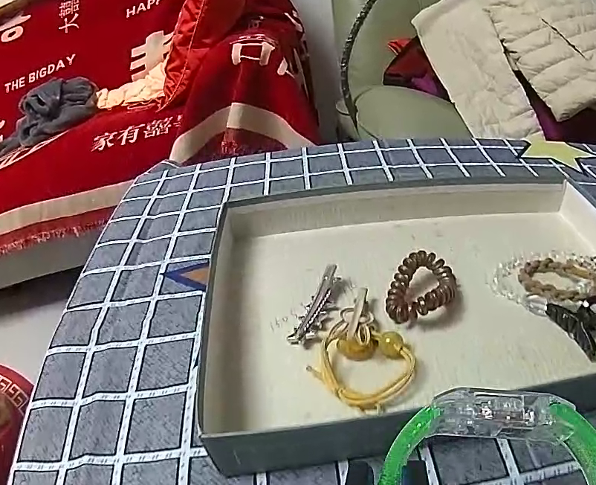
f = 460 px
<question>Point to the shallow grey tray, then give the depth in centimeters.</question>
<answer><483, 359>, 23 centimeters</answer>
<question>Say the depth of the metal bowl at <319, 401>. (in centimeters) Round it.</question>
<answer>This image doesn't seem to have a metal bowl in it.</answer>
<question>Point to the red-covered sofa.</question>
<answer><87, 72></answer>
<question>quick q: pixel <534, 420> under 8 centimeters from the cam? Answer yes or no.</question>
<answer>no</answer>
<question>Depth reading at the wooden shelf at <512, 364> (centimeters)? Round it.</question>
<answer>I can't answer that: there isn't a wooden shelf in the photo.</answer>
